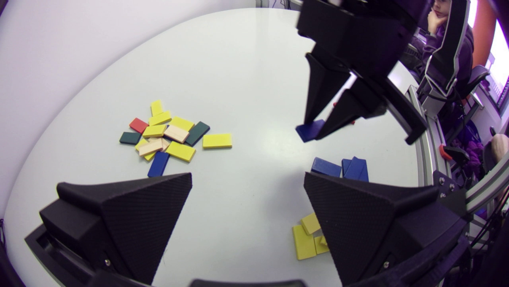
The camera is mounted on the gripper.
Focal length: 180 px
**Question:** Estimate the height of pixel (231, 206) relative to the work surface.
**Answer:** 0.000 m

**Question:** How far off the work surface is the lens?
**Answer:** 0.214 m

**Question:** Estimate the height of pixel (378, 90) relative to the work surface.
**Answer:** 0.148 m

